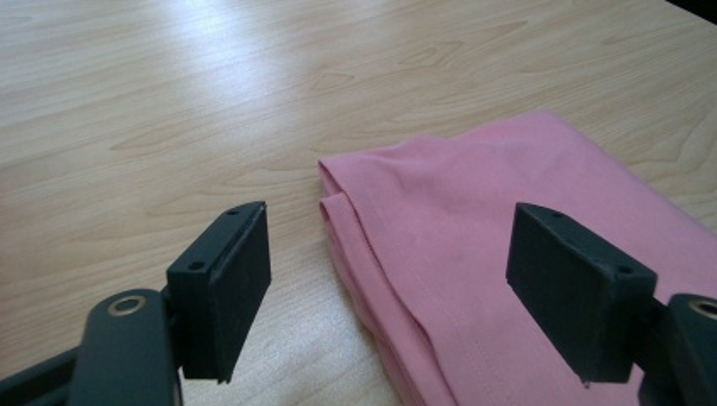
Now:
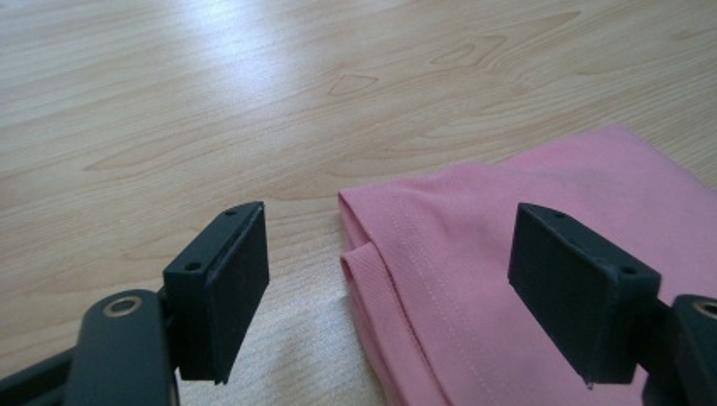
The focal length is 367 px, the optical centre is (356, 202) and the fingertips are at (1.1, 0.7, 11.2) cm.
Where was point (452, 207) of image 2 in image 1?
[408, 168]
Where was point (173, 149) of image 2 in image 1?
[183, 133]
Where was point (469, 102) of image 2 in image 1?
[429, 94]
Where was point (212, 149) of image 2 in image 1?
[215, 132]
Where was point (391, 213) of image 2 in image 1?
[360, 173]
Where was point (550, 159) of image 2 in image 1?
[490, 135]
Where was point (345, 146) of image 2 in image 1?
[326, 129]
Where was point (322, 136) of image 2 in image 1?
[306, 121]
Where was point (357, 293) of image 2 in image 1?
[335, 235]
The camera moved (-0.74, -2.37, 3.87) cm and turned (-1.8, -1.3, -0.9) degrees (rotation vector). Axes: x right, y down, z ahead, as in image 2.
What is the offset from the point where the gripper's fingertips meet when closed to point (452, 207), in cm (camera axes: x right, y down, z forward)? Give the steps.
Match in image 1: (408, 168)
Lens distortion: small
Without the rotation = (408, 168) rotated by (1.8, 1.3, 0.9) degrees = (417, 157)
Disparity in y = 157 - 207 = -50 px
Pixels from centre = 157 - 202 = -45 px
Depth = (focal length · move down - pixels from centre · move ahead) / disparity = (367 · (-2.37) - (-45) · 3.87) / (-50) = (-869.79 - (-174.15)) / (-50) = -695.64 / (-50) = 13.9 cm
Right of the camera = (x - centre x) · depth / focal length = (452 - 356) · 13.9 / 367 = 3.6 cm
Down from the camera = (y - centre y) · depth / focal length = (207 - 202) · 13.9 / 367 = 0.2 cm
From the fingertips = (right, down, depth) - fingertips = (3.6, 0.2, 13.9) - (1.1, 0.7, 11.2) = (2.5, -0.5, 2.7) cm
Between the fingers? no
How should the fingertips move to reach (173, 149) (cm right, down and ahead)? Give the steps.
Match in image 1: (183, 133)
Lens distortion: small
Without the rotation = (183, 133) rotated by (1.8, 1.3, 0.9) degrees = (193, 119)
Disparity in y = 119 - 149 = -30 px
Pixels from centre = 119 - 202 = -83 px
Depth = (focal length · move down - pixels from centre · move ahead) / disparity = (367 · (-2.37) - (-83) · 3.87) / (-30) = (-869.79 - (-321.21)) / (-30) = -548.58 / (-30) = 18.3 cm
Right of the camera = (x - centre x) · depth / focal length = (173 - 356) · 18.3 / 367 = -9.1 cm
Down from the camera = (y - centre y) · depth / focal length = (149 - 202) · 18.3 / 367 = -2.6 cm
From the fingertips = (right, down, depth) - fingertips = (-9.1, -2.6, 18.3) - (1.1, 0.7, 11.2) = (-10.2, -3.3, 7.1) cm
Between the fingers? no
